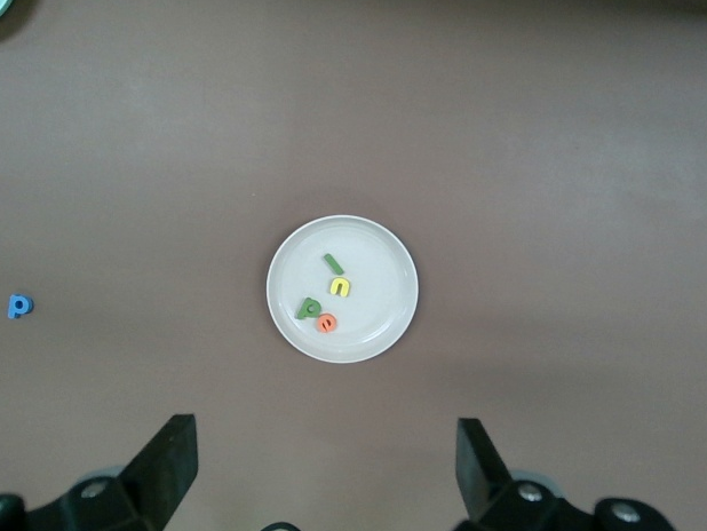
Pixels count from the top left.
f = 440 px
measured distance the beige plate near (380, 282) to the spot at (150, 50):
416 millimetres
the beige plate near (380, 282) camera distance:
601 millimetres
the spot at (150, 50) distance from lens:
557 millimetres
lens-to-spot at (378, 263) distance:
596 millimetres
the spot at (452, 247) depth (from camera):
599 millimetres
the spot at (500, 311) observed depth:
613 millimetres
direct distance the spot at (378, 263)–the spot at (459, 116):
220 millimetres
